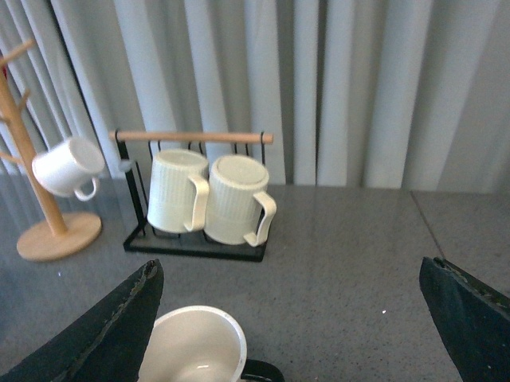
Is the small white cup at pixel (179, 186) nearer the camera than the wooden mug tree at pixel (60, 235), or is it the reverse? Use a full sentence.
When the small white cup at pixel (179, 186) and the wooden mug tree at pixel (60, 235) are compared by distance to the camera, the closer is the small white cup.
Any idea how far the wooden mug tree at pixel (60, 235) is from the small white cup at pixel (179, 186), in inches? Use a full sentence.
Measured in 3D, the distance from the wooden mug tree at pixel (60, 235) to the small white cup at pixel (179, 186) is 11 in.
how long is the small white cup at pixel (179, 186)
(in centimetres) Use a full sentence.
The estimated length of the small white cup at pixel (179, 186) is 12 cm.
